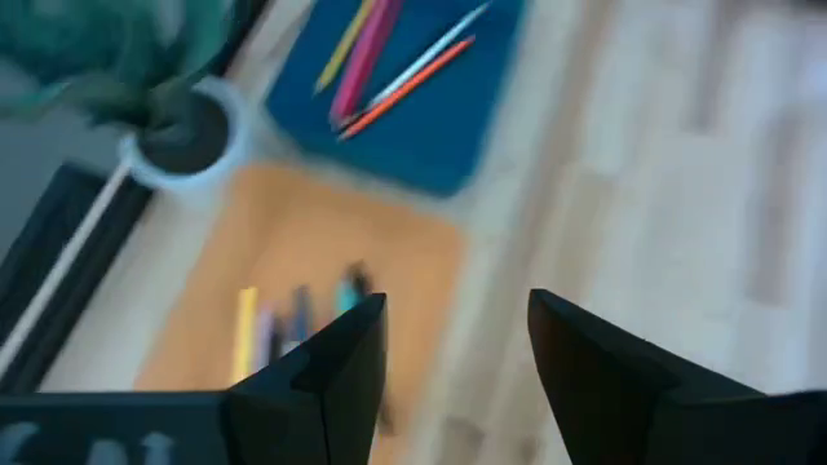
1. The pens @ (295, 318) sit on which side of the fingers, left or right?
left
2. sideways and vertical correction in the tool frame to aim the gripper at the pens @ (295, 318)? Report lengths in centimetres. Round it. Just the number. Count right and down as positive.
-12, 13
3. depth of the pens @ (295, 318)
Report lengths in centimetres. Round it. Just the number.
36
